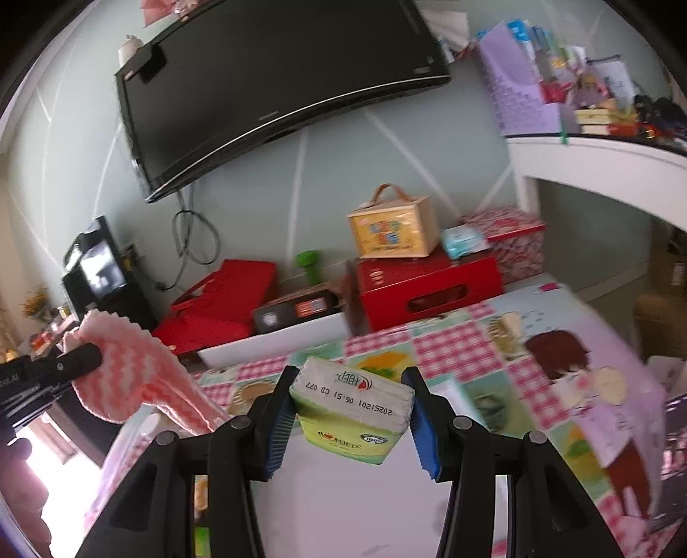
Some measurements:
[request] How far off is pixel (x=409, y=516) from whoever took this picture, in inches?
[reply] It's 8.1 inches away.
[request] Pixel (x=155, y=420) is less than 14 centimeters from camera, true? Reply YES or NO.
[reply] NO
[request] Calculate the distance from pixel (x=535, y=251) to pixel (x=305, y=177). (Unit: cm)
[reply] Looks like 68.4 centimeters.
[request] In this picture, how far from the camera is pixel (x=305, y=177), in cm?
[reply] That's 70.3 centimeters.
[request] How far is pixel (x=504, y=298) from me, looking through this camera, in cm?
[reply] Maybe 45.9 centimeters.
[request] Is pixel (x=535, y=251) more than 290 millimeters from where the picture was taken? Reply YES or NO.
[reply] YES
